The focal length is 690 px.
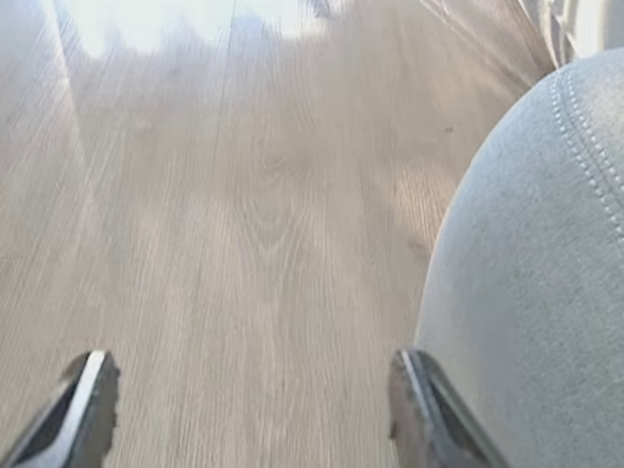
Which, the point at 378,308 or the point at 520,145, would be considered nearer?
the point at 520,145

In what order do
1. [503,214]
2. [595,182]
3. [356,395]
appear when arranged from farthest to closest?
[356,395] > [503,214] > [595,182]

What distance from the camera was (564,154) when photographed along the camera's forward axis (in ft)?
1.049

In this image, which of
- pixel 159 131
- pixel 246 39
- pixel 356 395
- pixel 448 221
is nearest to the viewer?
pixel 448 221

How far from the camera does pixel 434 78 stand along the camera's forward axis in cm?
104.0

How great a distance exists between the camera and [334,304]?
26.89 inches

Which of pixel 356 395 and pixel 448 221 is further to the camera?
pixel 356 395

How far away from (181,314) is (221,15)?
2.239ft

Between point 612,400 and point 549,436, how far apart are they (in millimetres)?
37

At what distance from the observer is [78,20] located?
1.146 metres

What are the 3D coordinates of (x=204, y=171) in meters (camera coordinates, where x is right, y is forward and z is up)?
(-0.136, 0.841, 0.078)

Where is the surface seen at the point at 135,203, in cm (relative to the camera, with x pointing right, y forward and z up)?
(-21.1, 78.8, 3.6)

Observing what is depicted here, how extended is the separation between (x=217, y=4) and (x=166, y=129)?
39.7cm

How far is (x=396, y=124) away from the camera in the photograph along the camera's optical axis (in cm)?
94.2

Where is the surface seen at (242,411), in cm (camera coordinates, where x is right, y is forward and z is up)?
(-6.1, 58.1, -15.5)

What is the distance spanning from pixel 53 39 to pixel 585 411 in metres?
1.060

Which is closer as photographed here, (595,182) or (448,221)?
(595,182)

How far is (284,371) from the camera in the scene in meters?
0.617

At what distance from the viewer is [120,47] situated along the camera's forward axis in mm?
1075

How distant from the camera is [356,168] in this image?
0.858m

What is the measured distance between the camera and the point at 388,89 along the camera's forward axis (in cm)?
101.0

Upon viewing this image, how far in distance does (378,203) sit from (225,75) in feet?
1.192

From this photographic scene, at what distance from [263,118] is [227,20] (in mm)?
313
